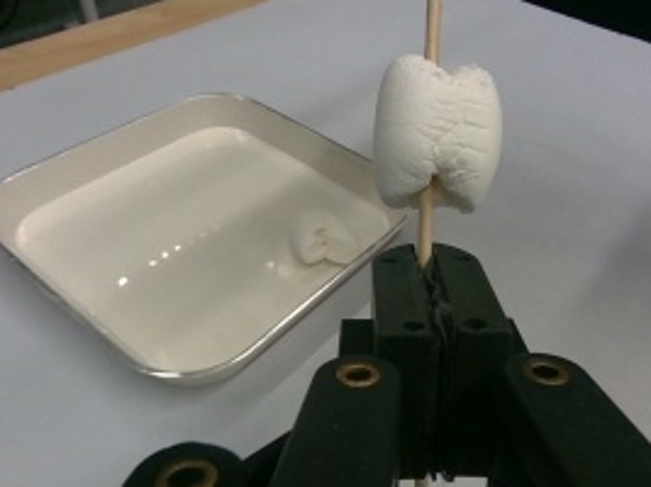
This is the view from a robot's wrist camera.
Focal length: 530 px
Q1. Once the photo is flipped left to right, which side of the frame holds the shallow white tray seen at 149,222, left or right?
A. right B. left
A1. A

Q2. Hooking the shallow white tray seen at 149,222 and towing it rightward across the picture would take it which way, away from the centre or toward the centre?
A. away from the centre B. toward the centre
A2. B

